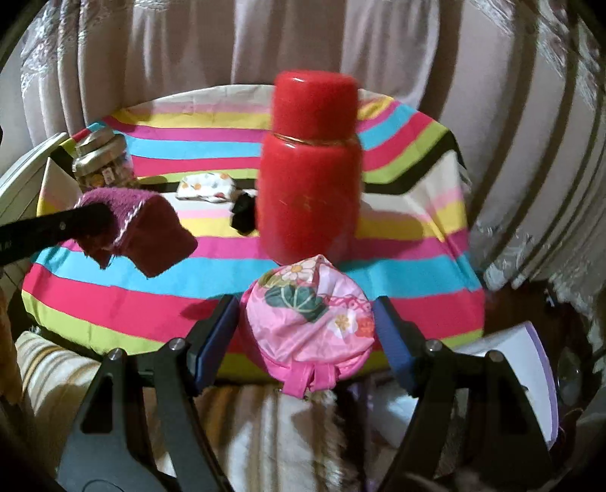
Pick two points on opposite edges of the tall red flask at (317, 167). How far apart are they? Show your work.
Real span ~ 10.3 cm
Opposite edges: (259, 167), (361, 168)
Span in pixels = sqrt((361 - 259)**2 + (168 - 167)**2) = 102 px
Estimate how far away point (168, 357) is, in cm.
6.2
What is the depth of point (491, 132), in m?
0.426
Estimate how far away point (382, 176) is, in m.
0.481
